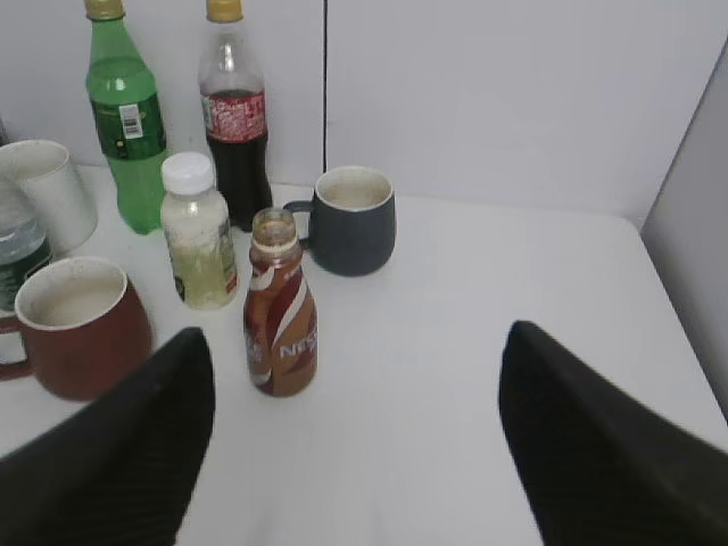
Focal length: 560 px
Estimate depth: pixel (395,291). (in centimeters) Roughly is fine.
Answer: 54
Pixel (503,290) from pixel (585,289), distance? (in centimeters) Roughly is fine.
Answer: 8
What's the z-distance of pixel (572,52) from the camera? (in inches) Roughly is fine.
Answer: 22
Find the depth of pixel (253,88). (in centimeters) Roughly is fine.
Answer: 53
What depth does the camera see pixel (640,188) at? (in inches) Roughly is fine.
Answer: 25
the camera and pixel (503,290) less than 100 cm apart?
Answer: Yes.
